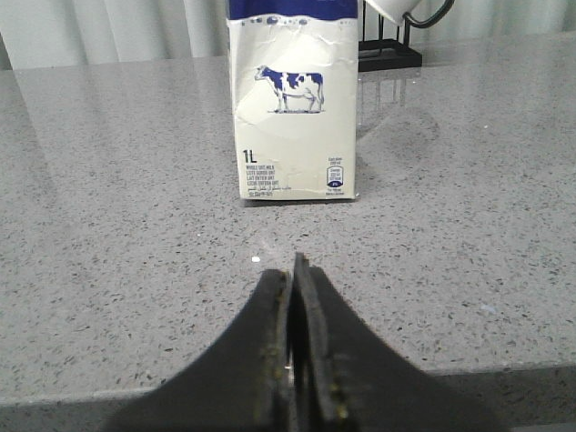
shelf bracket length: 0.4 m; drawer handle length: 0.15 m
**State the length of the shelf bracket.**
0.4 m

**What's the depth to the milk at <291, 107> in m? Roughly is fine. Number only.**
0.26

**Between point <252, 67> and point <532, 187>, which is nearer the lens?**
point <252, 67>

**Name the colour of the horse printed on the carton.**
It's a cow, not a horse, and it's dark blue and white.

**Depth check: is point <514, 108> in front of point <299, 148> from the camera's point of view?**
No.

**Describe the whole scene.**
A white and blue carton with a cow printed on it stands on a speckled grey countertop. Behind it, at the top right, part of a white object with a black cable is visible near a black base. Dark, blurry gripper fingers reach in from the bottom edge of the photo.

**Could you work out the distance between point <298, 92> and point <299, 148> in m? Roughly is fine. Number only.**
0.03

